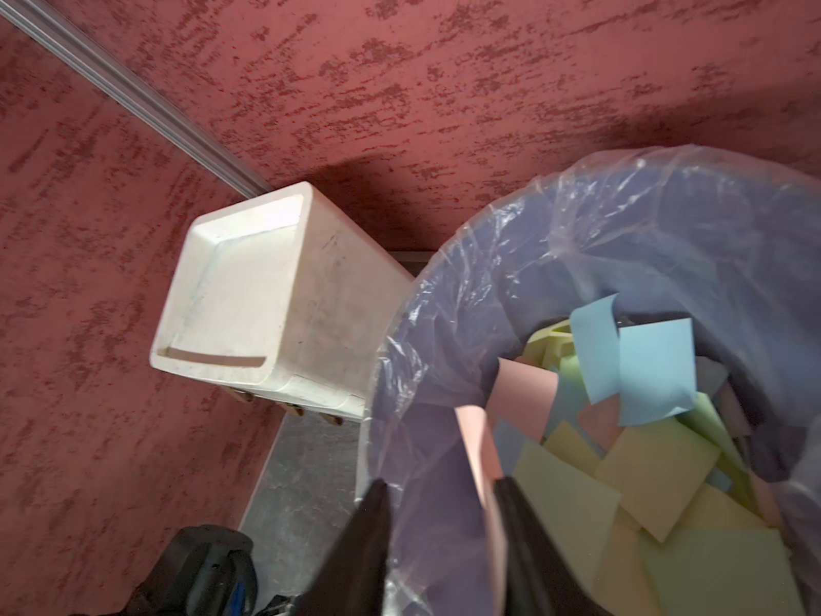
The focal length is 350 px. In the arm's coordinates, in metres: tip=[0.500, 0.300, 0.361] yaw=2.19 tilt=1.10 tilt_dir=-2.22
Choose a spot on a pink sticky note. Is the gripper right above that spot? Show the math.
Pink sticky note: pixel (523, 392)
Spot straight below the gripper: (439, 500)
Offset right in the picture ~ -0.022 m, ignoring height (the point only appears right of the landing spot because of the viewpoint)
Offset up in the picture ~ 0.081 m
Picture right, in the arm's axes = (cos(yaw), sin(yaw)) = (cos(2.19), sin(2.19)) = (-0.580, 0.814)
Picture up, in the arm's axes = (-sin(yaw), cos(yaw)) = (-0.814, -0.580)
Move = offset right * picture right + offset up * picture up = -0.022 * (-0.580, 0.814) + 0.081 * (-0.814, -0.580) = (-0.053, -0.065) m
Goal = tip + move = (0.500, 0.300) + (-0.053, -0.065) = (0.447, 0.235) m
Length of the move = sqrt((-0.053)**2 + (-0.065)**2) = 0.084 m
Lined up (within 0.02 m)? 0.084 >= 0.02, so no
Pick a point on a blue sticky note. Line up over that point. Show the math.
Blue sticky note: pixel (592, 319)
Spot straight below the gripper: (439, 500)
Offset right in the picture ~ 0.039 m
Offset up in the picture ~ 0.124 m
Picture right, in the arm's axes = (cos(yaw), sin(yaw)) = (cos(2.19), sin(2.19)) = (-0.580, 0.814)
Picture up, in the arm's axes = (-sin(yaw), cos(yaw)) = (-0.814, -0.580)
Move = offset right * picture right + offset up * picture up = 0.039 * (-0.580, 0.814) + 0.124 * (-0.814, -0.580) = (-0.124, -0.040) m
Goal = tip + move = (0.500, 0.300) + (-0.124, -0.040) = (0.376, 0.260) m
Length of the move = sqrt((-0.124)**2 + (-0.040)**2) = 0.130 m
Lined up before the move (within 0.02 m)? 0.130 >= 0.02, so no
